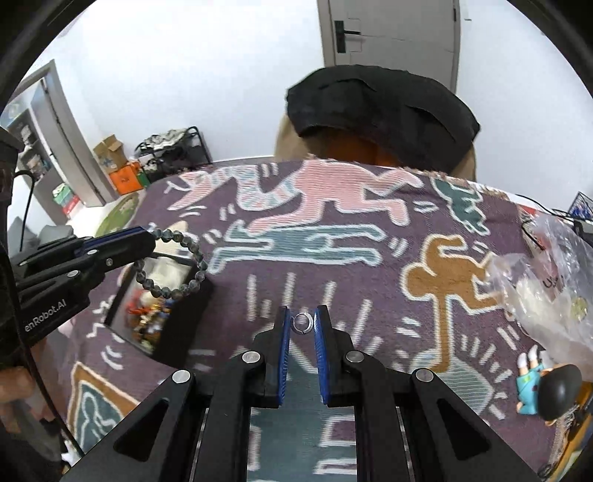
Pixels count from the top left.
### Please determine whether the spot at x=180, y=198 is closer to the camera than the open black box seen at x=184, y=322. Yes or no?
No.

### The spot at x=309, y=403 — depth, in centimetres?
~18.3 cm.

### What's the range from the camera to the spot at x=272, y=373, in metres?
~0.072 m.

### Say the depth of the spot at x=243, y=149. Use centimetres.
~167.4 cm.

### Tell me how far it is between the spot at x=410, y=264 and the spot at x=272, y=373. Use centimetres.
~23.9 cm.

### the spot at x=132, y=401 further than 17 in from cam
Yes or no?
No.

